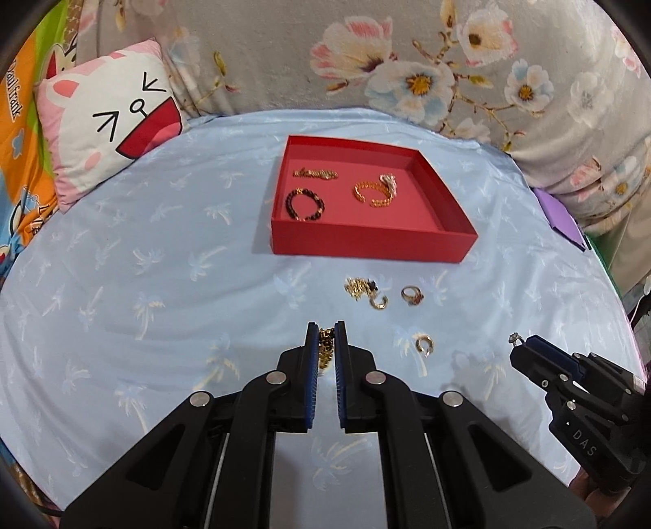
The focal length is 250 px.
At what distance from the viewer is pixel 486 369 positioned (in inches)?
8.03

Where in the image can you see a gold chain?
[325,350]

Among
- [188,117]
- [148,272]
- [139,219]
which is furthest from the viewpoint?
[188,117]

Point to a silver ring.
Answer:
(514,337)

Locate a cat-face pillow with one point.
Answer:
[110,122]

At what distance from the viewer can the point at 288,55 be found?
417mm

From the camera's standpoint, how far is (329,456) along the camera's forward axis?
14.9 centimetres

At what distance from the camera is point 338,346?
0.101 m

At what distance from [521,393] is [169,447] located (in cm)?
30.5

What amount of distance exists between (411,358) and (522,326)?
17.5cm

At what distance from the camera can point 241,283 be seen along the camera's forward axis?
0.243 meters

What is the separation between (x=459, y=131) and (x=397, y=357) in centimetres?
65.5

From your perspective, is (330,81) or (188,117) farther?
(188,117)

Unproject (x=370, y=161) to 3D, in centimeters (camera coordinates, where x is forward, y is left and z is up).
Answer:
(43.6, -8.4, 19.2)

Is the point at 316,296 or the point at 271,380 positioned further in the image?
the point at 316,296

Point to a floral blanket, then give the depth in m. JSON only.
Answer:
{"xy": [366, 53], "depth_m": 0.407}

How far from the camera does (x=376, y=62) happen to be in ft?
1.399

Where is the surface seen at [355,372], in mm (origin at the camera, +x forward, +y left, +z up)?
(85, -11, -39)

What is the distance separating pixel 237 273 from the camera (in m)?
0.251

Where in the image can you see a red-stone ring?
(411, 295)

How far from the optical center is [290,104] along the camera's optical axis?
53.8 centimetres

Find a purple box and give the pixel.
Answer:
(563, 221)

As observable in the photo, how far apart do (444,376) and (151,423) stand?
10.41 inches
